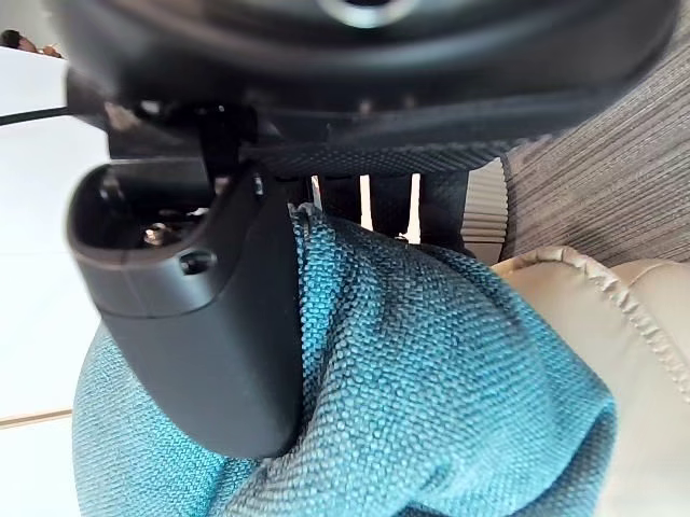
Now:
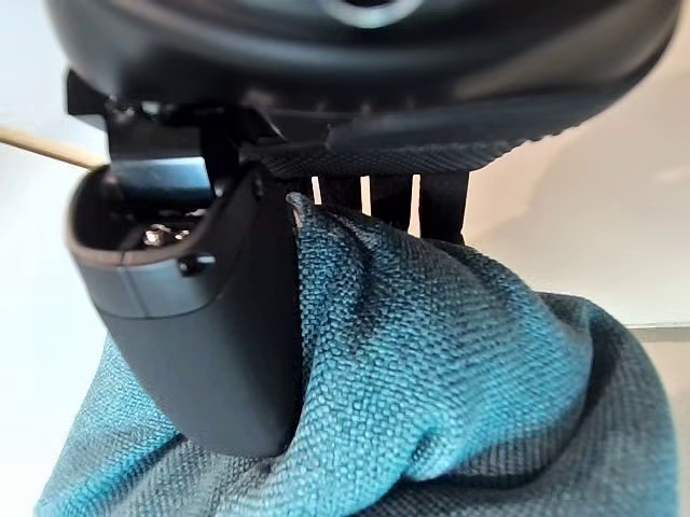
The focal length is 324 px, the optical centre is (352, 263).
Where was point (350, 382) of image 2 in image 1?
moved
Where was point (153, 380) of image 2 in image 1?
on the gripper
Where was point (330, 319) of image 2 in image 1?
moved
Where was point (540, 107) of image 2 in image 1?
on the gripper
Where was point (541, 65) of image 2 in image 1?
on the gripper
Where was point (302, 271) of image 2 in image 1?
moved
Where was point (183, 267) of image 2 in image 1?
on the gripper
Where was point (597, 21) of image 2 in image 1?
on the gripper
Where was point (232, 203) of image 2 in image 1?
on the gripper
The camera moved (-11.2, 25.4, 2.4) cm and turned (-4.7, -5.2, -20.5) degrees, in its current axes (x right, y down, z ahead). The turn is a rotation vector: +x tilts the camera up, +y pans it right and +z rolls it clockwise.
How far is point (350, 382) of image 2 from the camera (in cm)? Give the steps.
Match in image 1: it moved, so can't triangulate
Depth ~ 6.1 cm
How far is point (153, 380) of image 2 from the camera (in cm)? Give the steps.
Match in image 1: it moves with the camera, so can't triangulate
Depth ~ 5.6 cm
